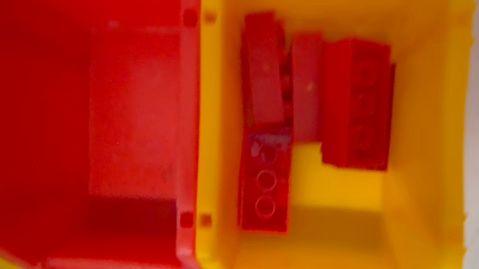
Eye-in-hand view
Before I pick it up, is the red lego at (x=355, y=116) wider than 1.6 centimetres? yep
which one is more distant the red lego at (x=355, y=116) or the yellow container at (x=375, y=226)
Reply in plain English. When the red lego at (x=355, y=116) and the yellow container at (x=375, y=226) are compared by camera distance, the farther is the yellow container.
